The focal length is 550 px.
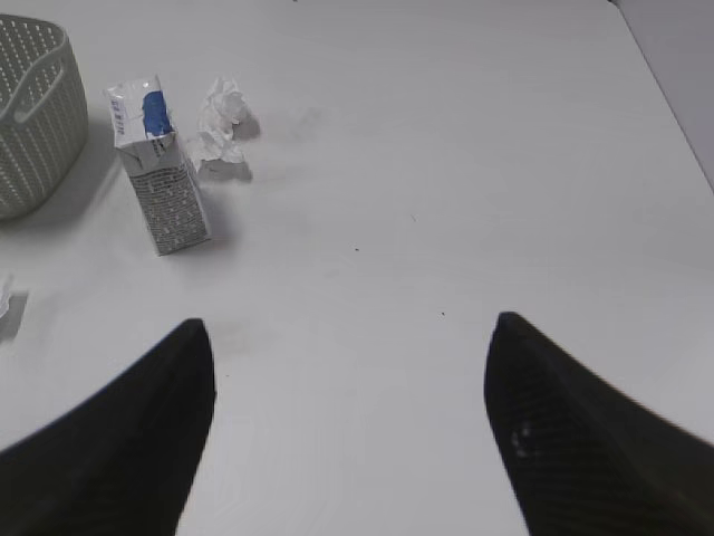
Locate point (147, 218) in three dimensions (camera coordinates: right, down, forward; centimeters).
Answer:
(-13.8, -1.9, 35.9)

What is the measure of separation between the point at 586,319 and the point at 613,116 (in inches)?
8.59

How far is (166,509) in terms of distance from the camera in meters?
0.094

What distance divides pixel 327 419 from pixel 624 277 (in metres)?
0.224

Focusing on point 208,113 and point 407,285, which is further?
point 208,113

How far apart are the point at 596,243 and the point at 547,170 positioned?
78 millimetres

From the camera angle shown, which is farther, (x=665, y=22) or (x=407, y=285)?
(x=665, y=22)

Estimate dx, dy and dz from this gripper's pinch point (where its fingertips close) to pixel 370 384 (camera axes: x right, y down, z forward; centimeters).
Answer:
(0.8, 5.7, 20.9)

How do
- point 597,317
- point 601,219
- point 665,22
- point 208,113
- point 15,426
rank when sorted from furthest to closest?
point 665,22 → point 208,113 → point 601,219 → point 597,317 → point 15,426

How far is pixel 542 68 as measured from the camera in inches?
20.75

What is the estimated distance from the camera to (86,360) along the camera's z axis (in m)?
0.341

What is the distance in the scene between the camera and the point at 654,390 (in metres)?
0.328

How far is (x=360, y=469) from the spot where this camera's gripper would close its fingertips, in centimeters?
20.2

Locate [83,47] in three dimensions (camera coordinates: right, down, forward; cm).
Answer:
(-27.6, -20.0, 55.2)

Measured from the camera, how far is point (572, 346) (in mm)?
346

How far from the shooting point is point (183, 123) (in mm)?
480

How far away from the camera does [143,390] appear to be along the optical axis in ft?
0.289

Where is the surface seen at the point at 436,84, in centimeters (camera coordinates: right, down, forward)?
(7.3, -15.3, 51.4)

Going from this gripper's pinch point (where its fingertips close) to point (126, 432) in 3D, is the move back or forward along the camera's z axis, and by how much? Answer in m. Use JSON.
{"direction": "back", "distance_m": 0.043}

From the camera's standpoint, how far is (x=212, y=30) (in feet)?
1.873

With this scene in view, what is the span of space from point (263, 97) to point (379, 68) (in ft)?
0.381

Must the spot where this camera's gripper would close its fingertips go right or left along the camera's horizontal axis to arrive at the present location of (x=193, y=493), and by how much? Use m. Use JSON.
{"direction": "left", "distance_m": 0.087}

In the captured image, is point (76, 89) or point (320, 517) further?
point (76, 89)

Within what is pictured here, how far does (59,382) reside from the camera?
1.087 feet

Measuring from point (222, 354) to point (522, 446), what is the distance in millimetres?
269

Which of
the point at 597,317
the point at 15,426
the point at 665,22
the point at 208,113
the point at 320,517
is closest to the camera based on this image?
the point at 320,517

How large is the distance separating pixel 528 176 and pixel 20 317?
37.8cm
